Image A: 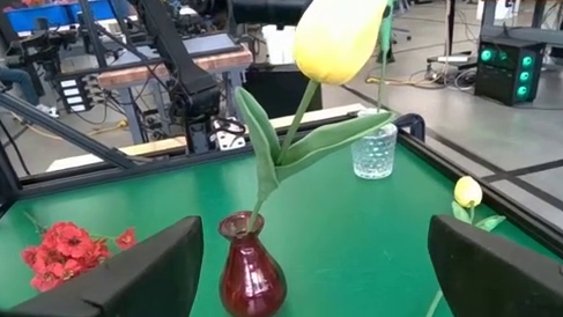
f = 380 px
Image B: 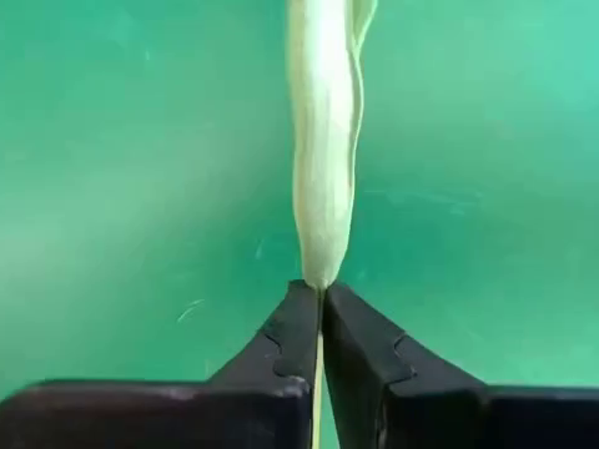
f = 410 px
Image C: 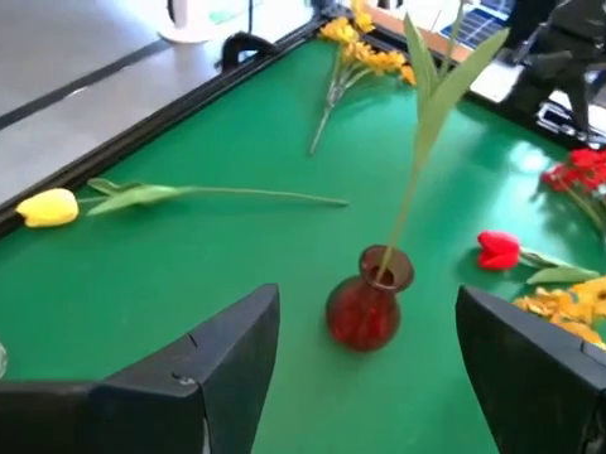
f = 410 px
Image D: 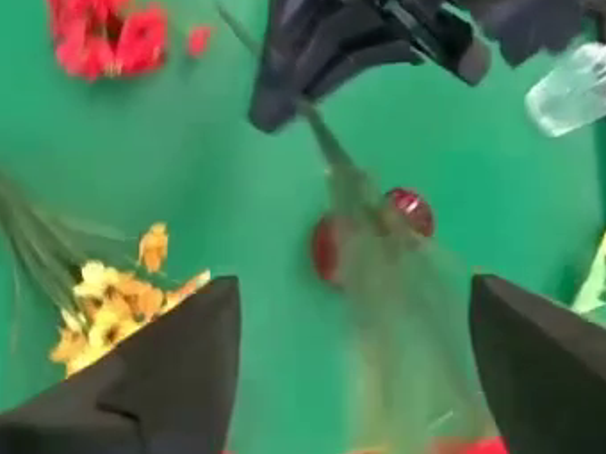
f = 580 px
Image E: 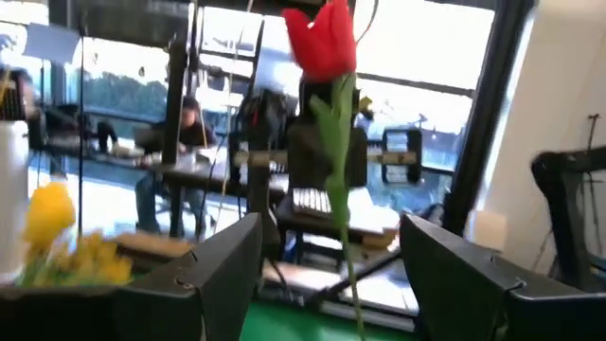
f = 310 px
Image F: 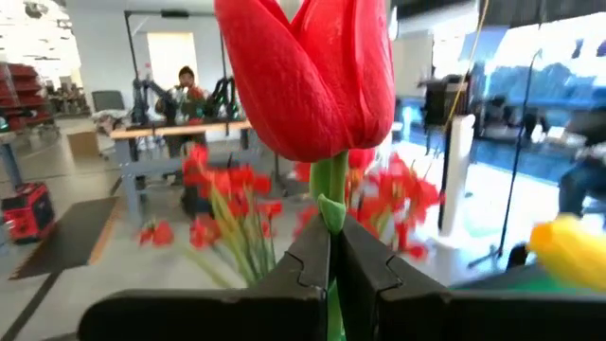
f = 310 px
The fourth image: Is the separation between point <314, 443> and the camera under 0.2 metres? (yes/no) No.
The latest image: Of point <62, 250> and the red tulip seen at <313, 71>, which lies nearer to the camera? The red tulip seen at <313, 71>.
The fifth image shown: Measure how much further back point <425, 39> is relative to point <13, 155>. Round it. ~1.1 metres.
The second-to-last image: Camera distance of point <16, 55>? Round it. ~2.9 metres.
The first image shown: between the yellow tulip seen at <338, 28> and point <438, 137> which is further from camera Point <438, 137>.
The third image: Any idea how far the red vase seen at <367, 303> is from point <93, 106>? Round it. ~1.9 metres.
